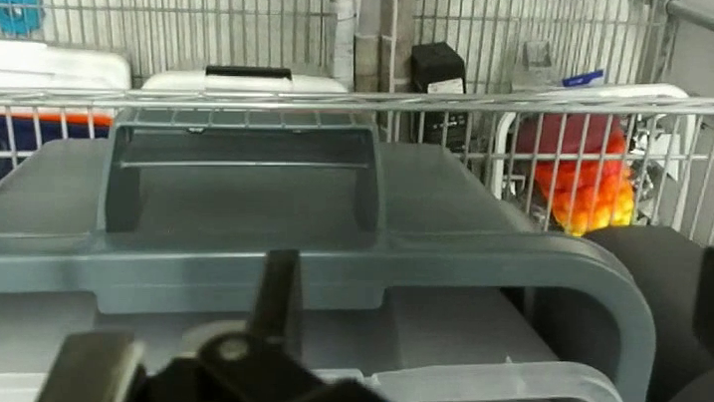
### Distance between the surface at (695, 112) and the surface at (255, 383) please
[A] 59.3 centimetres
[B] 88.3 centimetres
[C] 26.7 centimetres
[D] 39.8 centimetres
A

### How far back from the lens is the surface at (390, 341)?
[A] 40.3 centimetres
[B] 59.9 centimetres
A

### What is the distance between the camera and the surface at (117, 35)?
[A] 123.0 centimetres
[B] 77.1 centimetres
A

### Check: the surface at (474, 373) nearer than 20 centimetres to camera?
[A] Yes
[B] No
B

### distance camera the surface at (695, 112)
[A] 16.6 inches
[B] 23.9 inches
B

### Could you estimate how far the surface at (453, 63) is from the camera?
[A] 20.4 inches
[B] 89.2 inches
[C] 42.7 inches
C

